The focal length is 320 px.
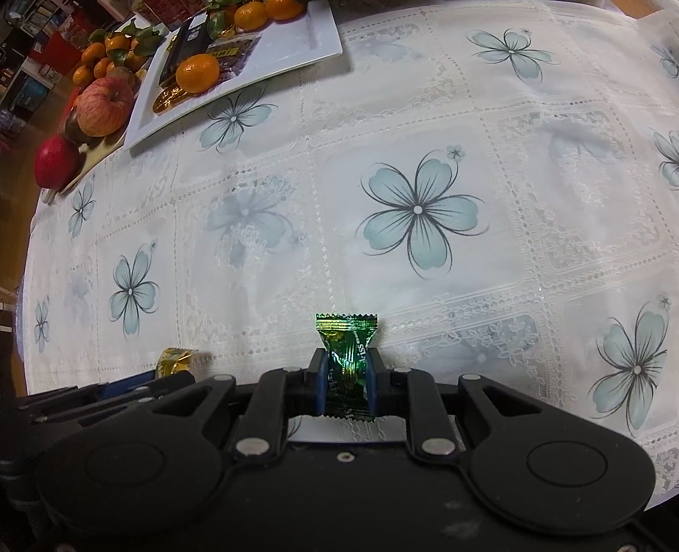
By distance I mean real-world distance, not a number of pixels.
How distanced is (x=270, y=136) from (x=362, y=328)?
0.170 m

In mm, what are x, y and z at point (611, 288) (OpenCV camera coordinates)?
(168, 6, 150)

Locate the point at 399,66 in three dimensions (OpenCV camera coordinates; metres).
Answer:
(0.042, -0.174, 0.215)

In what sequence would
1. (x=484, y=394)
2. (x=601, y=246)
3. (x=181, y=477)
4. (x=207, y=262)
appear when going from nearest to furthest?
(x=181, y=477) < (x=484, y=394) < (x=601, y=246) < (x=207, y=262)

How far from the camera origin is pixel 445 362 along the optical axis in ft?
0.562

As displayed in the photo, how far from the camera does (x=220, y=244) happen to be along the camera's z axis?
221 mm

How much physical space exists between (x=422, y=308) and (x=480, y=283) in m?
0.038

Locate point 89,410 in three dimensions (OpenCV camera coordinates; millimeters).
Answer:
(-112, 57, 94)

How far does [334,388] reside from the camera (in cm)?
14.1

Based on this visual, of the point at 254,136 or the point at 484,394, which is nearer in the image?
the point at 484,394

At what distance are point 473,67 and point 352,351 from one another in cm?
23.4

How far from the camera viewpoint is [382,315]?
185 millimetres

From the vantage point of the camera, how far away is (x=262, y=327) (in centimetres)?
20.1

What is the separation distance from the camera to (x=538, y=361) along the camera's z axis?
15.7cm

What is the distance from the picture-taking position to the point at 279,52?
0.805 ft

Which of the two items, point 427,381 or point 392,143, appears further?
point 392,143

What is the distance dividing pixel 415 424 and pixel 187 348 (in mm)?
202

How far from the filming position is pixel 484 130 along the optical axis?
0.189 meters

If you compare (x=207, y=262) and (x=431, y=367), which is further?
(x=207, y=262)

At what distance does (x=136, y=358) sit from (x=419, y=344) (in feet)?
0.760

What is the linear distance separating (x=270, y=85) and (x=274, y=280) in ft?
0.593

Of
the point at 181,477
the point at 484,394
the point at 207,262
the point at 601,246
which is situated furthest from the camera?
the point at 207,262

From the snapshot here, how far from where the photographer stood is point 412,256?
18.7 cm
